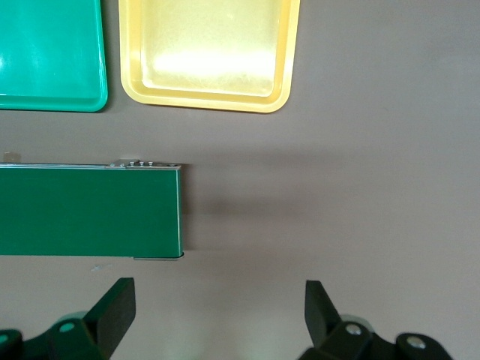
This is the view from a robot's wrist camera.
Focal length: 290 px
Aligning with the yellow tray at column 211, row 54. Lateral correction? Vertical correction? No need to be exact.
Answer:
Left: 4 cm / up: 23 cm.
How far is the yellow tray in front of your fingers, counting only the gripper's forward direction? No need to be exact.
Answer:
About 33 cm.
